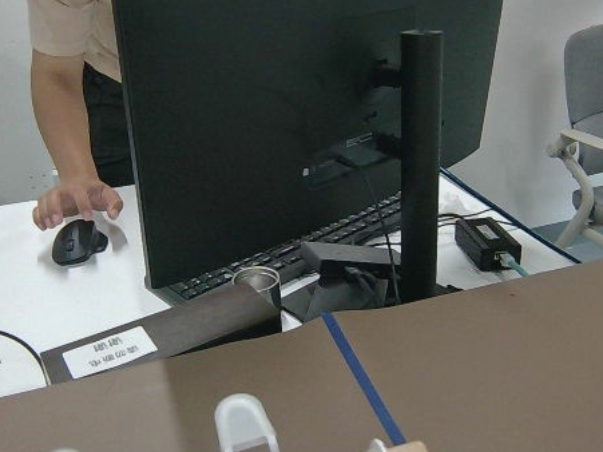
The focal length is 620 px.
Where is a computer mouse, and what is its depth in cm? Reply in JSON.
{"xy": [79, 238], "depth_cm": 91.0}
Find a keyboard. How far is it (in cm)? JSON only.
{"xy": [358, 228], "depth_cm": 90.3}
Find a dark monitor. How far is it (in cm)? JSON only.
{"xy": [261, 14], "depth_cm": 52.3}
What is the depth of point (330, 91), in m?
0.603
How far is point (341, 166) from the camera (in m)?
0.655
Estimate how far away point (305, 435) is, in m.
0.438
